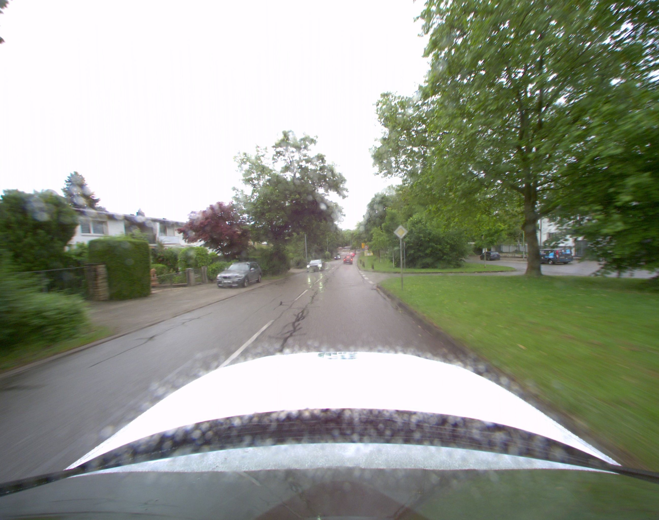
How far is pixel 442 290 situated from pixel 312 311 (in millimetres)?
5035

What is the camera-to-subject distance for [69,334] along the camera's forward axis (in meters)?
5.40

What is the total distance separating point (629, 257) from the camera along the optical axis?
9.83m

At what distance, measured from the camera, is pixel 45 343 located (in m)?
4.97

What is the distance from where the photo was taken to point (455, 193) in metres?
10.1

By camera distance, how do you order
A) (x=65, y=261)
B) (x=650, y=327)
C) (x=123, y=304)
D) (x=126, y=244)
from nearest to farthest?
(x=650, y=327) → (x=123, y=304) → (x=126, y=244) → (x=65, y=261)

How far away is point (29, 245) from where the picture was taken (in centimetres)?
1010

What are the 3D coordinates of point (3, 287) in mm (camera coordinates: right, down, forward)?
(-5847, 507, 4366)

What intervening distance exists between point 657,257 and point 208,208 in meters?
25.1

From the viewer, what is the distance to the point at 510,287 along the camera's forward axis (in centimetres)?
908

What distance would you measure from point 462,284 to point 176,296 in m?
13.2

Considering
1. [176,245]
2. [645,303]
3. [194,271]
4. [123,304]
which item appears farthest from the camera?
[176,245]

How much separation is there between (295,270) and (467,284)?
78.7 ft

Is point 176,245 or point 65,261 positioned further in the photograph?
point 176,245

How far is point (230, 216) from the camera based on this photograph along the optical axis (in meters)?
22.5

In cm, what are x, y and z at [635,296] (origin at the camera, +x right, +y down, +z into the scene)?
(854, 106, 697)

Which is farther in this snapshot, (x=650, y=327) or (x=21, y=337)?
(x=21, y=337)

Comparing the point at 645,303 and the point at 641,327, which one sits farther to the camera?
the point at 645,303

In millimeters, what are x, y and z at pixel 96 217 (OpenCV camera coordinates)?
(-18900, -3232, 19658)

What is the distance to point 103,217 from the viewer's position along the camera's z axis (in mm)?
20214

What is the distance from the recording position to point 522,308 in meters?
5.85

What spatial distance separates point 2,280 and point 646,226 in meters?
15.9

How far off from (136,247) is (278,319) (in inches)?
357
